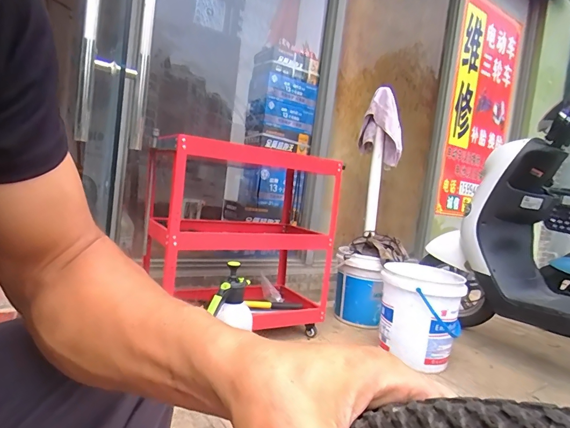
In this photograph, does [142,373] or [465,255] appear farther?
[465,255]

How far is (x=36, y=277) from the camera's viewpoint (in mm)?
271

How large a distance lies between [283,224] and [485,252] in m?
0.842

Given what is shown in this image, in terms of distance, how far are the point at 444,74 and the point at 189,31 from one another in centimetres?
142.4

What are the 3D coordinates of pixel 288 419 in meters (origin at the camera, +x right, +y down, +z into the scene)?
(0.002, 0.088, 0.158)

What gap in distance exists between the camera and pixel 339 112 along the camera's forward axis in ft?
6.493

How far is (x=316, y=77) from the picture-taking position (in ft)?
5.700

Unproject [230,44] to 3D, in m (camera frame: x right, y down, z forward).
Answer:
(-0.232, -0.722, 1.581)

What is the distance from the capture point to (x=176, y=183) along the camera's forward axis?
1069 mm

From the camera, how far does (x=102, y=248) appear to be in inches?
11.50

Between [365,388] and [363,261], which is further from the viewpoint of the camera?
[363,261]

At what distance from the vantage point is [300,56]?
169.1 cm

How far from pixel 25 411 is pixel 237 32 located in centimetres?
158.8

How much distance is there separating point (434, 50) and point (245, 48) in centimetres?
102.9

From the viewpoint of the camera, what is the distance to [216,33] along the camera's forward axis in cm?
152.8

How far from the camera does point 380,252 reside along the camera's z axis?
1523mm

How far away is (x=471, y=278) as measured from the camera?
158.3 centimetres

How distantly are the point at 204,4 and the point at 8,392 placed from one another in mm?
1514

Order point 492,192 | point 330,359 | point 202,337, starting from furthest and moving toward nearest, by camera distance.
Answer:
point 492,192 > point 202,337 > point 330,359

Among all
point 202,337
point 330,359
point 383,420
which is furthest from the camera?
point 202,337

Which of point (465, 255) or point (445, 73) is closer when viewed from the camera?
point (465, 255)

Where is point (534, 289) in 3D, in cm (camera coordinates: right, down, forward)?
(99.4, 30.0, 148.0)

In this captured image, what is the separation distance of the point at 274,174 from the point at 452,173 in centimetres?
142.2
